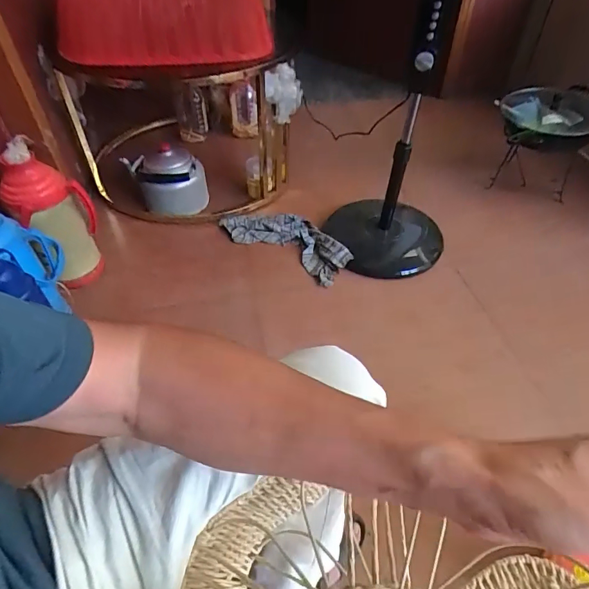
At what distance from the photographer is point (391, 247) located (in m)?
1.331

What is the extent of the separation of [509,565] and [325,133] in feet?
3.929

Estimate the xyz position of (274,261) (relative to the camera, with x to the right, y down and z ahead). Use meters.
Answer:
(-0.058, -0.098, 1.249)

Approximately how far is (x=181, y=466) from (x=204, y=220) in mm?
1000

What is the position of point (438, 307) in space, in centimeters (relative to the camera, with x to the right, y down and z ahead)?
(40.6, 3.7, 119.3)

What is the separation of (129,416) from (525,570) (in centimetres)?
38.5

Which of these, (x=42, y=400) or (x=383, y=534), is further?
(x=383, y=534)

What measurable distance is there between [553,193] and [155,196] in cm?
136.4

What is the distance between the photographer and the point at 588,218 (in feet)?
4.262

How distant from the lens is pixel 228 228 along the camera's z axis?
128.7 cm

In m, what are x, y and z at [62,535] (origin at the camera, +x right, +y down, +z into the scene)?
(-0.207, 0.214, 0.376)

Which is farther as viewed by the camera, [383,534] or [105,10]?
[105,10]

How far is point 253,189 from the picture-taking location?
4.568ft

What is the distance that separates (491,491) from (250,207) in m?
1.228

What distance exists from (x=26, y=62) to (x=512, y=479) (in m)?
1.309

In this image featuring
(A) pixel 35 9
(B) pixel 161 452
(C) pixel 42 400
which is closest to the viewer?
(C) pixel 42 400

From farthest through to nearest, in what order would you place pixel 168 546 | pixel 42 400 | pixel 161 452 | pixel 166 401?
pixel 161 452 → pixel 168 546 → pixel 166 401 → pixel 42 400

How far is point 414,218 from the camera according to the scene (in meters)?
1.322

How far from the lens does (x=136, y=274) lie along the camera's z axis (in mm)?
1361

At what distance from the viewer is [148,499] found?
38.6 cm

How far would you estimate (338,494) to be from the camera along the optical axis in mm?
510

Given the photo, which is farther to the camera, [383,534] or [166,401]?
[383,534]

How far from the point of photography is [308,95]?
2.094 meters
